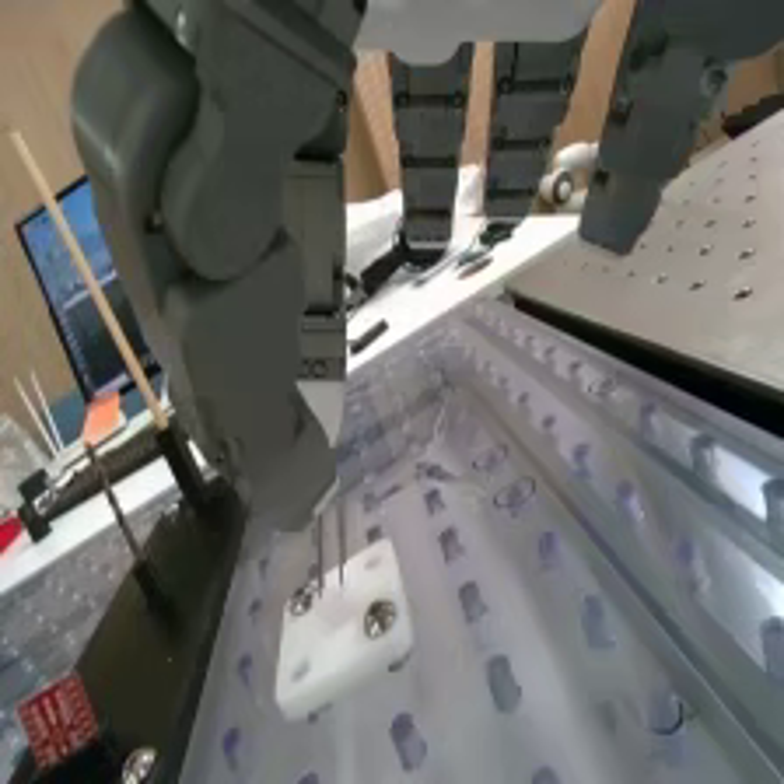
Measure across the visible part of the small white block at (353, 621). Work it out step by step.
Real size: about 4.0 cm
Edges: (278, 668), (404, 591)
Apparent size = sqrt((404 - 278)^2 + (668 - 591)^2) = 148 px
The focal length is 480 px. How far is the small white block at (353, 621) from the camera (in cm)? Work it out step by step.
Distance = focal length * real size / apparent size = 480 * 4.0 / 148 = 13.0 cm
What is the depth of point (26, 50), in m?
2.359
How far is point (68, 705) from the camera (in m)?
0.142
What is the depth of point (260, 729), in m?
0.134
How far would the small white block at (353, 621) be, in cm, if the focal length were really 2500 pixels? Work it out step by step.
Distance = focal length * real size / apparent size = 2500 * 4.0 / 148 = 67.6 cm
